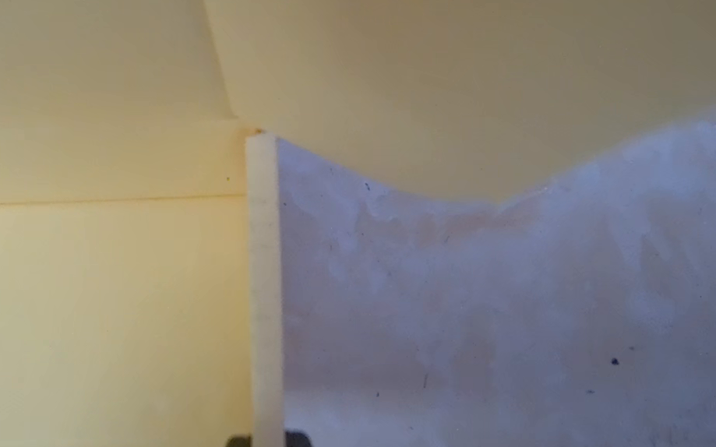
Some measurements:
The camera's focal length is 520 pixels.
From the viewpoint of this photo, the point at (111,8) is 2 in away.
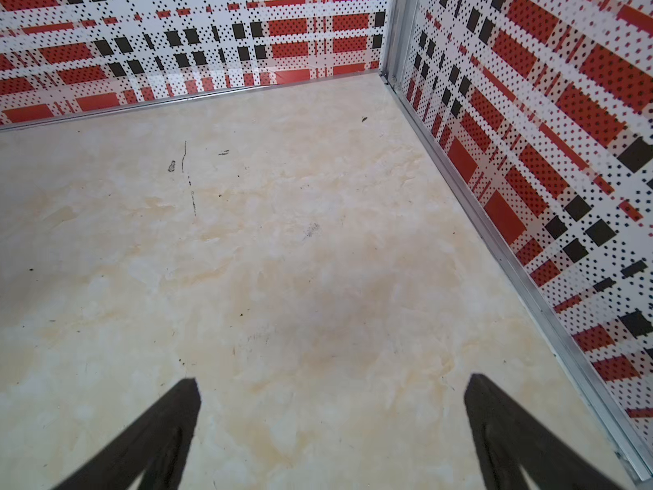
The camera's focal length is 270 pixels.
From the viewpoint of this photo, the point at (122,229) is 14 in away.
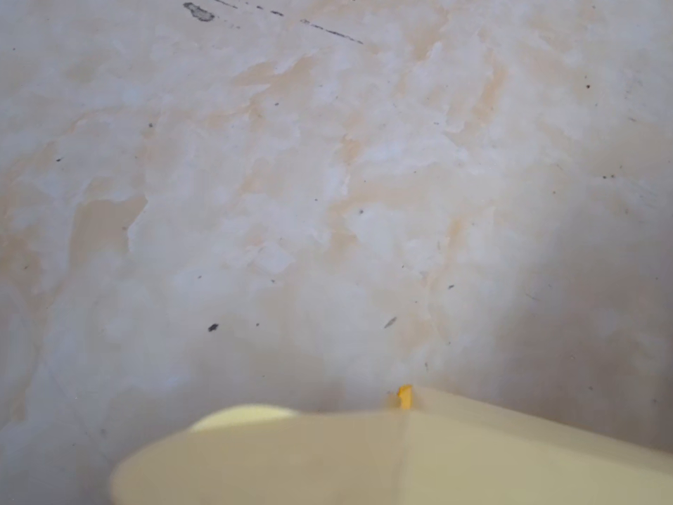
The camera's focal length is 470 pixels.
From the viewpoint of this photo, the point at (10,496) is 8 in away.
